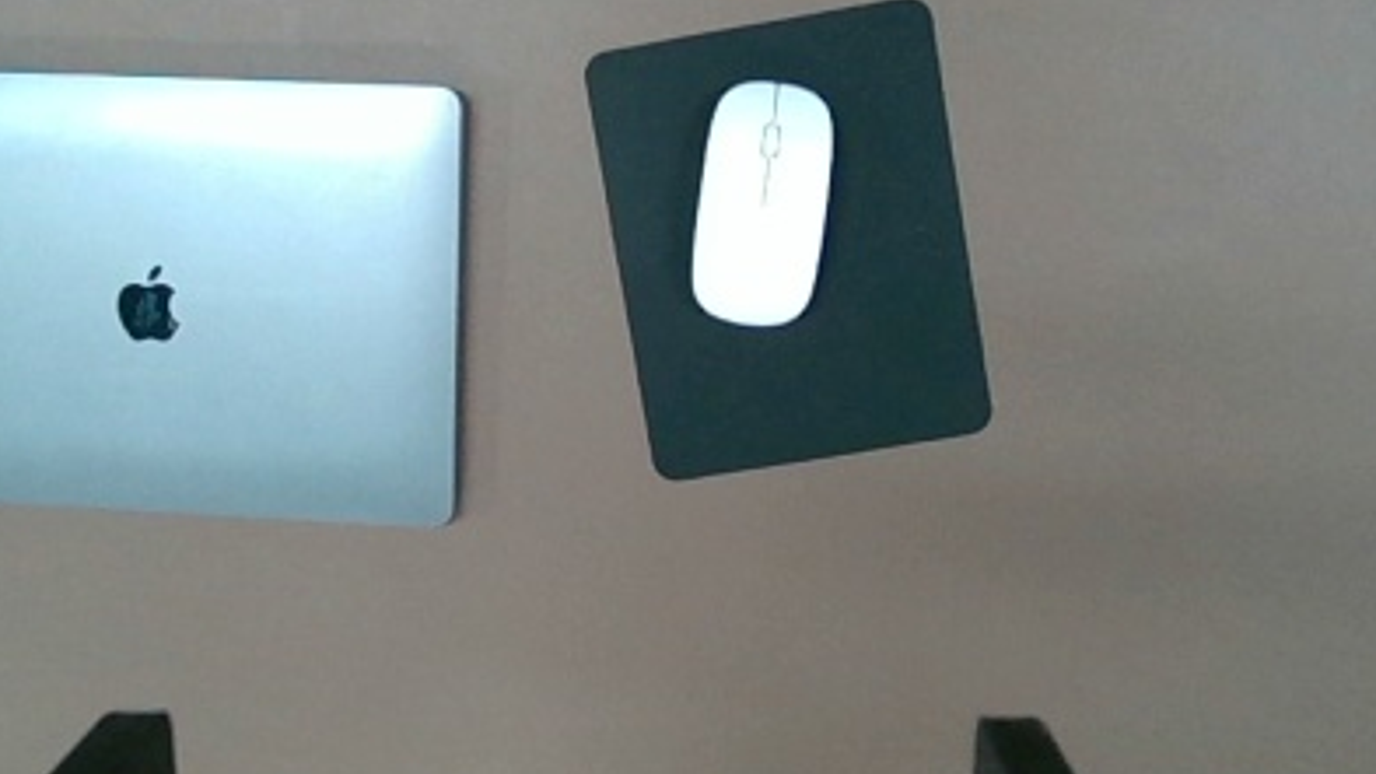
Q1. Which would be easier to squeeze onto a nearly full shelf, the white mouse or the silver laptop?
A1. the white mouse

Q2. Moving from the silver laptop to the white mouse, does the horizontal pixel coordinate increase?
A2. yes

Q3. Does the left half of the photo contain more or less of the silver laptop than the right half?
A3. more

